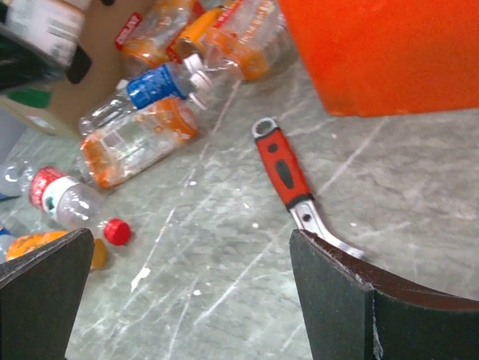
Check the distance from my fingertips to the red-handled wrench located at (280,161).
Distance from the fingertips to the red-handled wrench located at (280,161): 10.1 inches.
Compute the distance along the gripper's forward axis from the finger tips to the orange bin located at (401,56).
The axial distance from the jaws to the orange bin located at (401,56) is 7.9 inches.
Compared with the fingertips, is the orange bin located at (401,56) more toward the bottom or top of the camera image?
The orange bin located at (401,56) is nearer the top of the camera image than the fingertips.
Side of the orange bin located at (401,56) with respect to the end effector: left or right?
To line up with the orange bin located at (401,56), the gripper must shift right.
